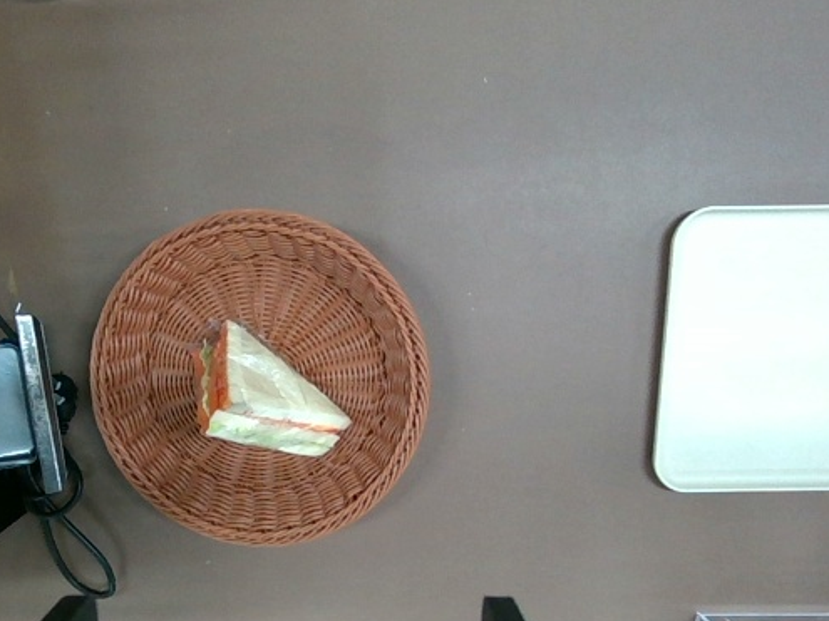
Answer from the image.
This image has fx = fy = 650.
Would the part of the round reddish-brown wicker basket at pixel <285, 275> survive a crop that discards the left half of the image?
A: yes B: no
B: no
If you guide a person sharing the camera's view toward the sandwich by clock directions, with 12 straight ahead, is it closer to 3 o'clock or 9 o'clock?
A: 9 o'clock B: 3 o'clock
A: 9 o'clock
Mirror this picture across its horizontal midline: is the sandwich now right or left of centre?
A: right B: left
B: left
